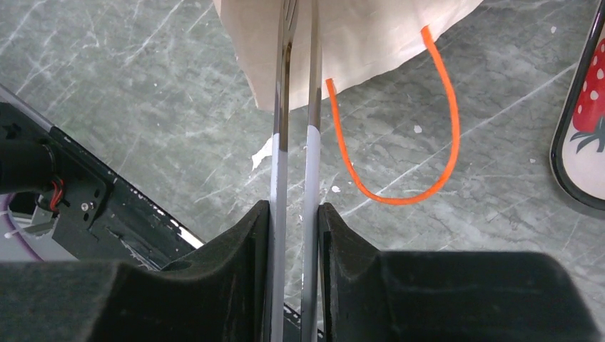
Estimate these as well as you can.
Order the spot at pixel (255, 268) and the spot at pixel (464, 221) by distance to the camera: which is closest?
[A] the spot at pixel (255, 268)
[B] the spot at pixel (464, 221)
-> A
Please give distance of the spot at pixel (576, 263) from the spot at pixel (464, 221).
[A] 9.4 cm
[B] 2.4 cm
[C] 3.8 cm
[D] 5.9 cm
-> A
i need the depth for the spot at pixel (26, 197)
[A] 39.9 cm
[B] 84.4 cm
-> A
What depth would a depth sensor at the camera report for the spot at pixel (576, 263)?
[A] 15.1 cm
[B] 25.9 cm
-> B
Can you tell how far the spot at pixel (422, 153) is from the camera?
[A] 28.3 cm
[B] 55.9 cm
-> A
